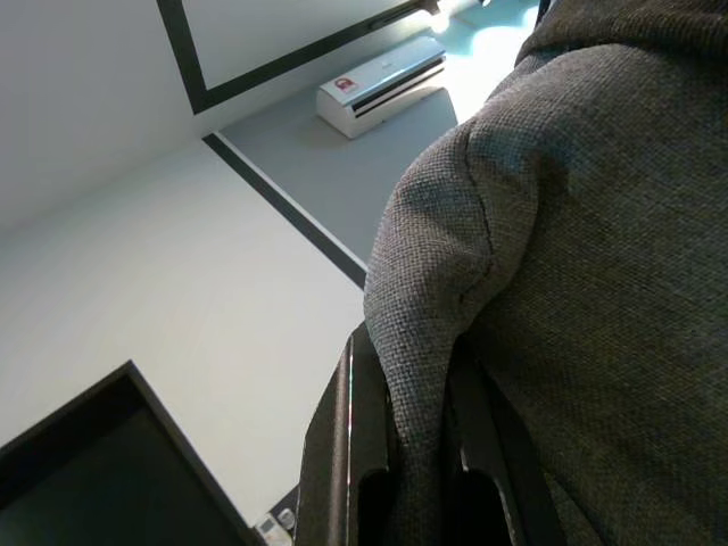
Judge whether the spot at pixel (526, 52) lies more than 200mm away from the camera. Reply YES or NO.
NO

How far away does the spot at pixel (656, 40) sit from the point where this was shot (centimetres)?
8.3cm

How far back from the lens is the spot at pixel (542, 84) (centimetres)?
8.7cm

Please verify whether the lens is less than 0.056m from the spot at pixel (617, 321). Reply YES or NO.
NO

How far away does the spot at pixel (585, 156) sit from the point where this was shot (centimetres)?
8.0cm

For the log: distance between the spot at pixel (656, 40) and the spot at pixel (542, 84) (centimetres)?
2.1cm

